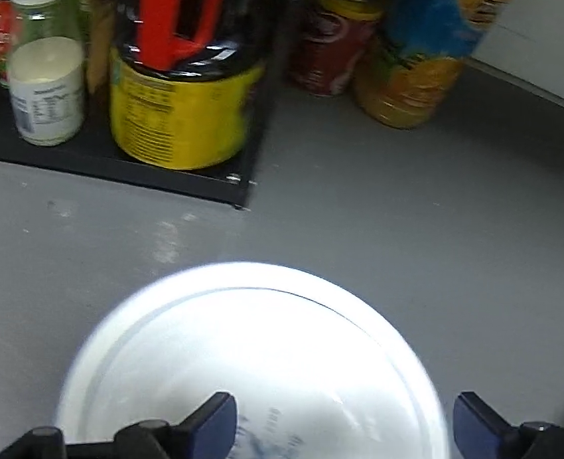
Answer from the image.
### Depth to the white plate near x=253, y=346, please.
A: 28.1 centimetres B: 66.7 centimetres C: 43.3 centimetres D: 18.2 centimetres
A

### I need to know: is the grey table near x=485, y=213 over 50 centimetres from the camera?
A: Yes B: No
B

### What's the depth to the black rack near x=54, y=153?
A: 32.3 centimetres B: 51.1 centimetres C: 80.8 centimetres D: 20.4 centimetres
A

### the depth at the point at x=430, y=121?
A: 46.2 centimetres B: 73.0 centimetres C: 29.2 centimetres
A

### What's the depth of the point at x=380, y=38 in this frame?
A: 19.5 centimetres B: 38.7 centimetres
B

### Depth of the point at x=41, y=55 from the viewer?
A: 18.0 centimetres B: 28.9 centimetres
B

